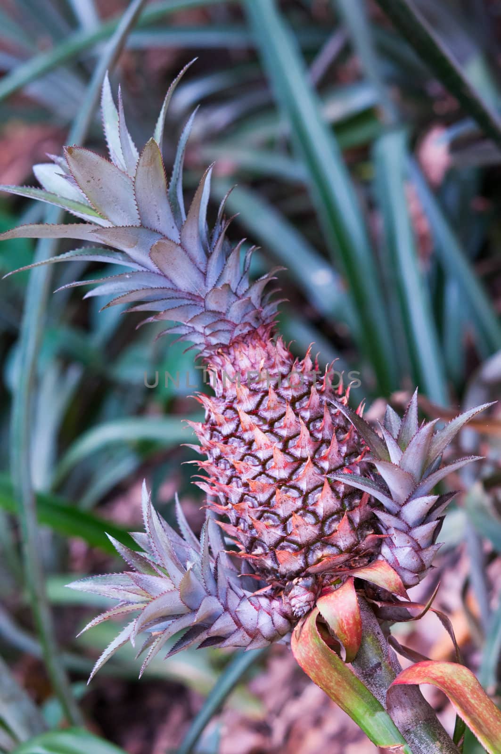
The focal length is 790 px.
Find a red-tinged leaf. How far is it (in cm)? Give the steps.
Location: (343, 617)
Edge pixels: (336, 589), (353, 659)
Apparent size = √((353 − 336)² + (659 − 589)²) = 72 px
Real size ≈ 4.0 cm
Distance = focal length × real size ÷ apparent size = 790 × 4.0 ÷ 72 = 43.9 cm
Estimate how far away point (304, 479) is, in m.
0.469
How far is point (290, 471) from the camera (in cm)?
47.1
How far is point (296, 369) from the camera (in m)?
0.495
